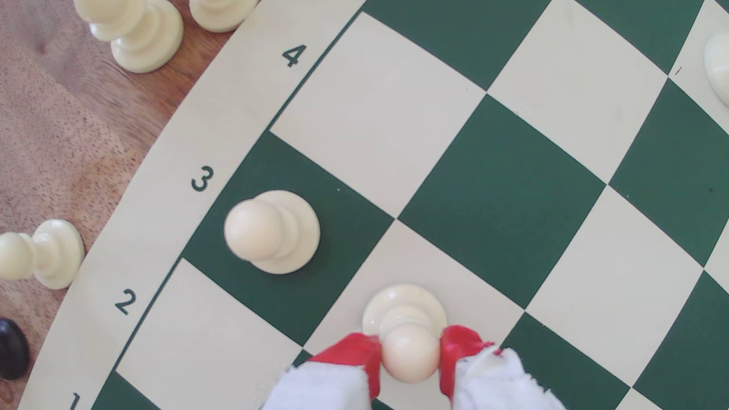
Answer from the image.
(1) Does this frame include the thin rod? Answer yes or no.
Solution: No
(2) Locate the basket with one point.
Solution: I can't spot any basket.
